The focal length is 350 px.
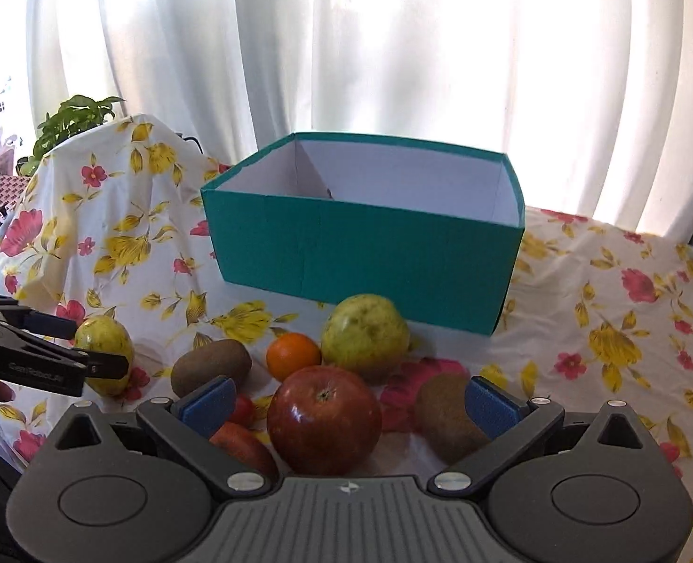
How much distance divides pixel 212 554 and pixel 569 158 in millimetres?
587

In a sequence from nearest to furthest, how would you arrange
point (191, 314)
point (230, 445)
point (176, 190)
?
point (230, 445) < point (191, 314) < point (176, 190)

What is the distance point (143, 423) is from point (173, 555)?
4.6 cm

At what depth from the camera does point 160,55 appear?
535 mm

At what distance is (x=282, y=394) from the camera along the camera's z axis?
0.199 metres

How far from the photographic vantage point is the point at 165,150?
0.491m

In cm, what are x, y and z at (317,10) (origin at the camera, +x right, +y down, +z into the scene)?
(-4.3, -40.0, 40.2)

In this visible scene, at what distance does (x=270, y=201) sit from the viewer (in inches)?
11.02

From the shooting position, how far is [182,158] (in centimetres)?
51.8

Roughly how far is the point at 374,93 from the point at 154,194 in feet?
1.202

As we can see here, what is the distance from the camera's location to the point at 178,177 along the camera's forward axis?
1.622ft

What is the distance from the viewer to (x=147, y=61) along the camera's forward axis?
55.2 centimetres

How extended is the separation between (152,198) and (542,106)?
59.4cm

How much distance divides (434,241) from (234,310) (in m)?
0.199

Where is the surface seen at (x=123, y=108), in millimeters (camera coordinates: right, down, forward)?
(-522, -412, 628)

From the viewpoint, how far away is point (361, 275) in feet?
0.976

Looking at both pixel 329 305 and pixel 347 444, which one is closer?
pixel 347 444

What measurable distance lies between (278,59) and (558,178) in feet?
1.575

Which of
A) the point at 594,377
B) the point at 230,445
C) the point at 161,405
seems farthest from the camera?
the point at 594,377

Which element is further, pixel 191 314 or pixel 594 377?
pixel 191 314

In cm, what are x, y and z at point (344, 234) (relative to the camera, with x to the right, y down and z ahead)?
(-0.1, -3.7, 27.7)

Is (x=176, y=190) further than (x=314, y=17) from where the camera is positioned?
Yes

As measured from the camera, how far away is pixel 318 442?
176mm
